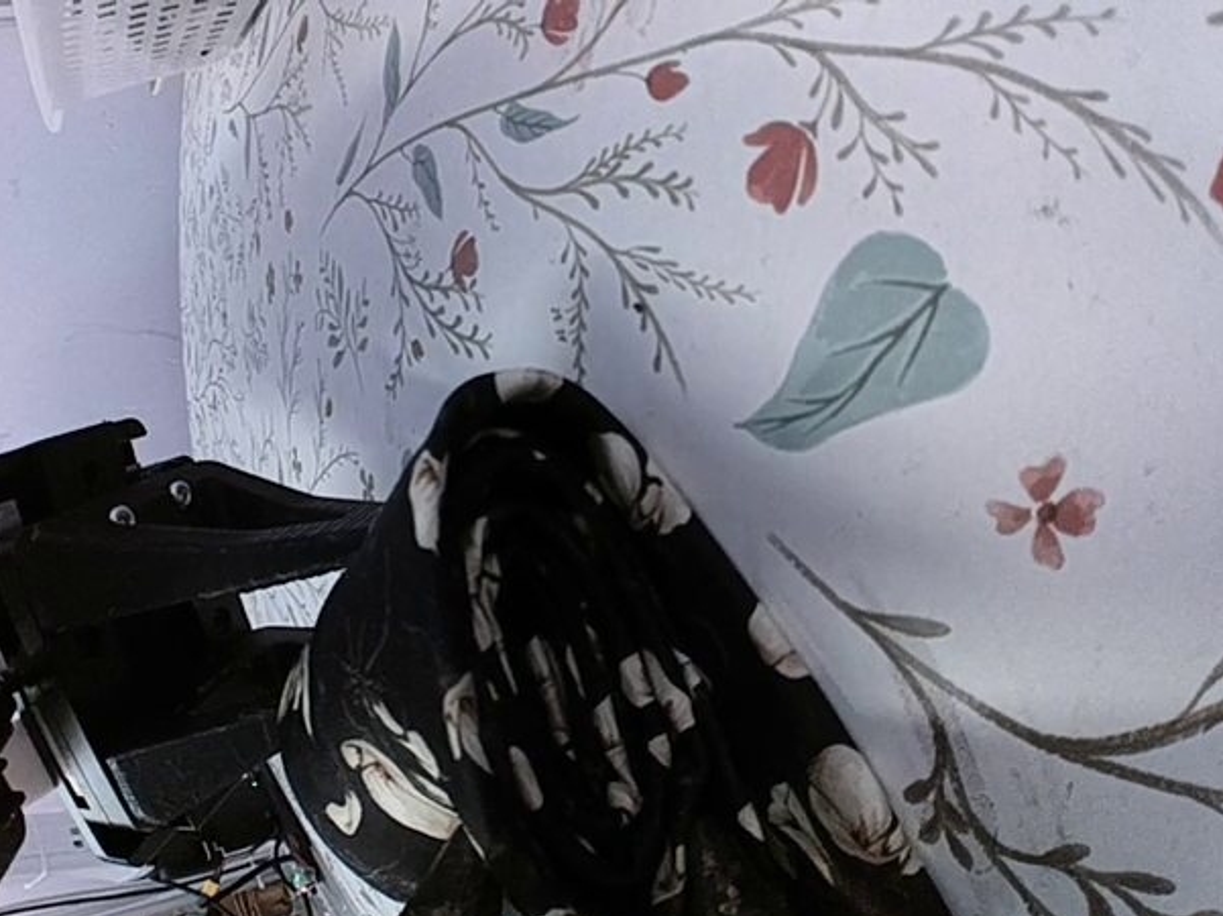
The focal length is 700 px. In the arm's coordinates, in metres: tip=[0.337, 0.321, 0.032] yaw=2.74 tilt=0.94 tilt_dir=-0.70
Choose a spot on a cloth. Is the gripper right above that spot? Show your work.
Cloth: pixel (544, 672)
Where the gripper would land: (691, 786)
Gap right in the picture ≈ -0.005 m
Gap up in the picture ≈ 0.027 m
Picture right, in the arm's axes = (cos(yaw), sin(yaw)) = (cos(2.74), sin(2.74)) = (-0.920, 0.391)
Picture up, in the arm's axes = (-sin(yaw), cos(yaw)) = (-0.391, -0.920)
Move = gap right * picture right + gap up * picture up = -0.005 * (-0.920, 0.391) + 0.027 * (-0.391, -0.920) = (-0.006, -0.027) m
Goal = tip + move = (0.337, 0.321) + (-0.006, -0.027) = (0.331, 0.294) m
Distance to move = sqrt((-0.006)^2 + (-0.027)^2) = 0.028 m
Lined up (within 0.02 m)? 0.028 >= 0.02, so no
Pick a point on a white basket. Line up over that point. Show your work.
White basket: pixel (92, 49)
Where the gripper would land: (691, 786)
Gap right in the picture ≈ -0.249 m
Gap up in the picture ≈ 0.216 m
Picture right, in the arm's axes = (cos(yaw), sin(yaw)) = (cos(2.74), sin(2.74)) = (-0.920, 0.391)
Picture up, in the arm's axes = (-sin(yaw), cos(yaw)) = (-0.391, -0.920)
Move = gap right * picture right + gap up * picture up = -0.249 * (-0.920, 0.391) + 0.216 * (-0.391, -0.920) = (0.145, -0.296) m
Goal = tip + move = (0.337, 0.321) + (0.145, -0.296) = (0.482, 0.025) m
Distance to move = sqrt(0.145^2 + (-0.296)^2) = 0.330 m
Lined up before the move (within 0.02 m)? 0.330 >= 0.02, so no
